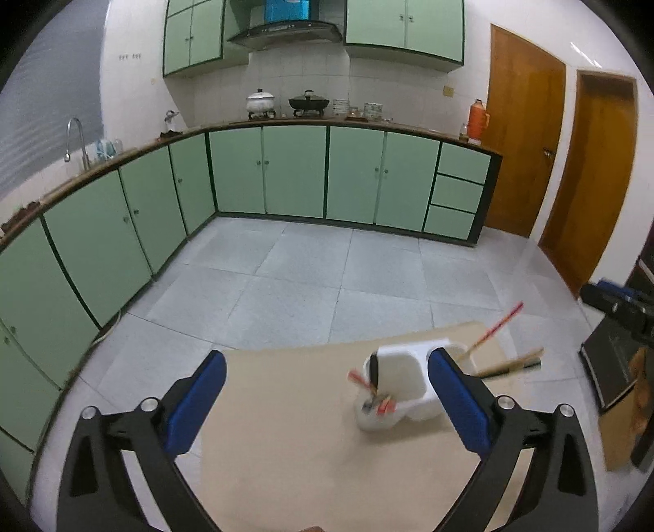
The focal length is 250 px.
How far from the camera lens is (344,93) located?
1.67m

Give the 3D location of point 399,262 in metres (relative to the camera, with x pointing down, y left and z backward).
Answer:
(-0.109, -0.469, -1.587)

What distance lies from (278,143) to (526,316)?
6.647 feet

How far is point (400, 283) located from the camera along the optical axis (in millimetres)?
1419

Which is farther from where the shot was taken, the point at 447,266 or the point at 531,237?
the point at 531,237

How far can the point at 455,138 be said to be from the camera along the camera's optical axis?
1317mm

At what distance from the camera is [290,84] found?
1.67 meters

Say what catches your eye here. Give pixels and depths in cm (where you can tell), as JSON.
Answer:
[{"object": "white two-compartment utensil holder", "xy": [403, 380], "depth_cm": 31.2}, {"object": "wooden stand", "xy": [617, 436]}, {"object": "tan table", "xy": [285, 450], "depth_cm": 29.9}]

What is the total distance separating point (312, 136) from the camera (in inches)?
58.75

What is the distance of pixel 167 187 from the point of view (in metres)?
1.30

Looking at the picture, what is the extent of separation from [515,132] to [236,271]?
2589 mm

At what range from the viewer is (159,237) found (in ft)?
4.31

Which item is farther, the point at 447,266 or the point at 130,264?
the point at 447,266

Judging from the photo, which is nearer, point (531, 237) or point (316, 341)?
point (316, 341)

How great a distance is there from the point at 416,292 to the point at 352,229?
757 millimetres

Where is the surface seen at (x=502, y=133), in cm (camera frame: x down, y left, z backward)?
(-129.4, -156.5, -154.2)

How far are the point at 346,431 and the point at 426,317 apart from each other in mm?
1011

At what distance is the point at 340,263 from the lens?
5.074 feet
